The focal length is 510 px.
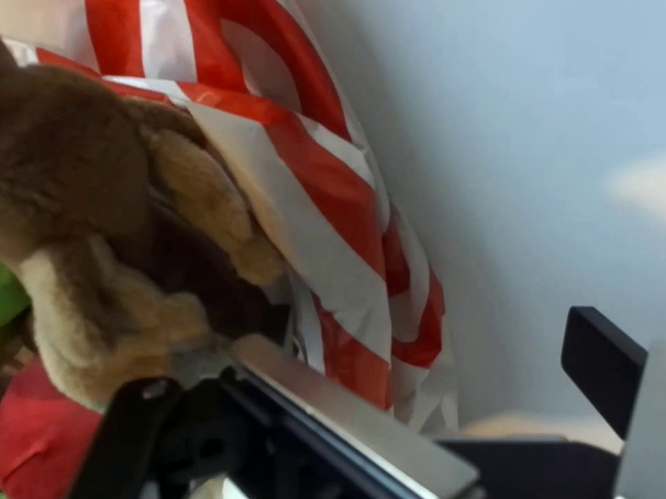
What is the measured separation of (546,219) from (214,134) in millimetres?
131

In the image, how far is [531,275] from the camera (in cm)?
20.7

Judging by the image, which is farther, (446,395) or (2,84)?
(446,395)

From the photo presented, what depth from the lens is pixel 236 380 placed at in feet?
0.354

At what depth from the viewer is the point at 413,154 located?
0.199 metres

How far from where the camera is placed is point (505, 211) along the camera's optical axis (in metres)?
0.200

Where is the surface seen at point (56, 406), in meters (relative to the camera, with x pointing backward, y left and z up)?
(-0.184, 0.100, -0.057)

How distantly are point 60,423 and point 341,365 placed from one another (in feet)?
0.347

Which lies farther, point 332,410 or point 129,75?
point 129,75

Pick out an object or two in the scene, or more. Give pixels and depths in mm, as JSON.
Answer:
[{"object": "brown-and-tan plush moose", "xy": [69, 163], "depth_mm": 106}, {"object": "crinkled red-and-white plastic bag", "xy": [328, 201], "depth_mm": 151}]

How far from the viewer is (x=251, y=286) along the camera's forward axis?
6.08 inches

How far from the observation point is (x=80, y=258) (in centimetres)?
11.0

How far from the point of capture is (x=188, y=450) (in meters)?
0.105

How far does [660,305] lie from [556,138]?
0.080 metres

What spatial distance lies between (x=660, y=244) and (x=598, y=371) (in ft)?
0.259

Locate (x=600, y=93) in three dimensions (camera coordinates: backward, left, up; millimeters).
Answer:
(-177, -93, 54)

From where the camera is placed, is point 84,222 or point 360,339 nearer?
point 84,222

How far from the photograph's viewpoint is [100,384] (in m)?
0.121
